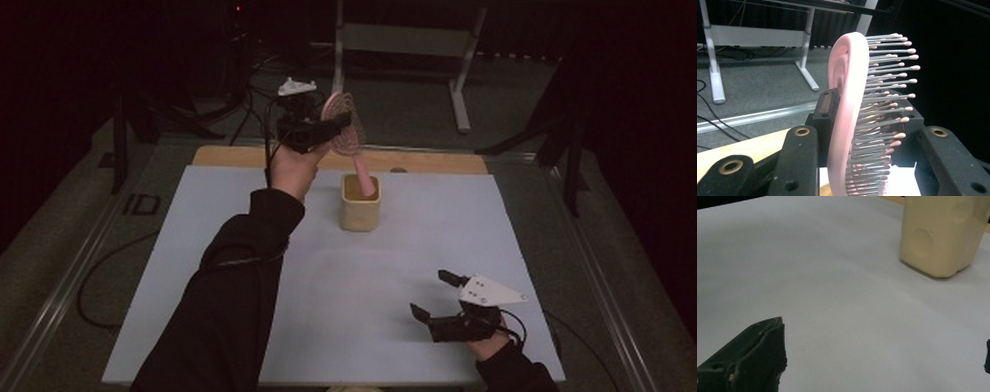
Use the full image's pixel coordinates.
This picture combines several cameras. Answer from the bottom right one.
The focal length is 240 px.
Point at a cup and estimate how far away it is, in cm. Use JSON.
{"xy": [944, 229], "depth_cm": 25.0}
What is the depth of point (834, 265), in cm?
32.1
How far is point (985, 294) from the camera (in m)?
0.28
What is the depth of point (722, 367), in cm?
6.1
